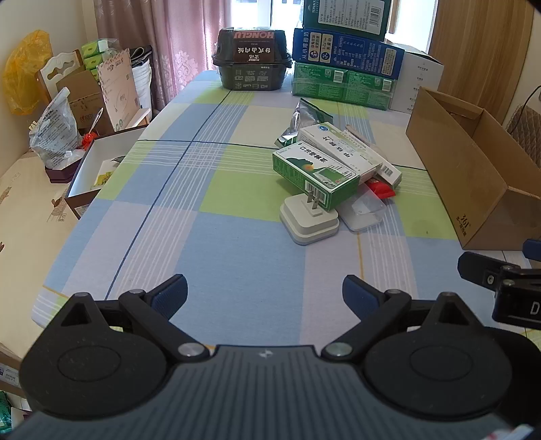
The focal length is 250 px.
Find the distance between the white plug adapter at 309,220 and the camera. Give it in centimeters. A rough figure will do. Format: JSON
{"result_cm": 29}

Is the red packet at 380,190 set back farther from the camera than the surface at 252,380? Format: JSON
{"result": true}

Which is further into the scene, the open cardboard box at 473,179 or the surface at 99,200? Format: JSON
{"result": "surface at 99,200"}

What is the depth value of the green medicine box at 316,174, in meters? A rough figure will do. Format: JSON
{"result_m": 0.29}

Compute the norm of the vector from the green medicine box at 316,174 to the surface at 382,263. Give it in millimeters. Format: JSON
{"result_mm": 133}

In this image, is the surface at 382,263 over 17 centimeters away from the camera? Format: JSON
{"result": true}

